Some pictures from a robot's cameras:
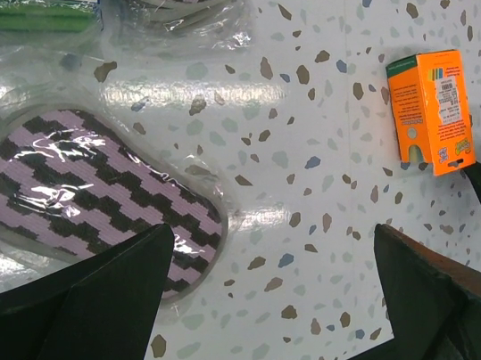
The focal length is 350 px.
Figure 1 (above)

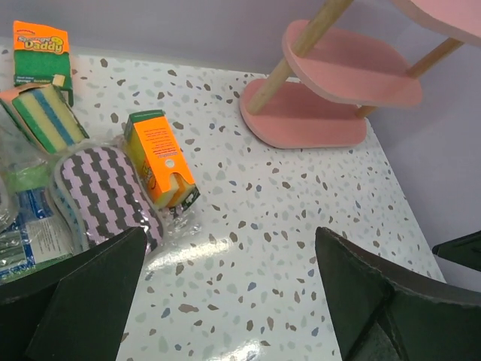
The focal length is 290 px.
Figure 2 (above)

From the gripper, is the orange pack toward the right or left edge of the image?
left
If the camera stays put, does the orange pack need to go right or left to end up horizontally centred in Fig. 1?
left
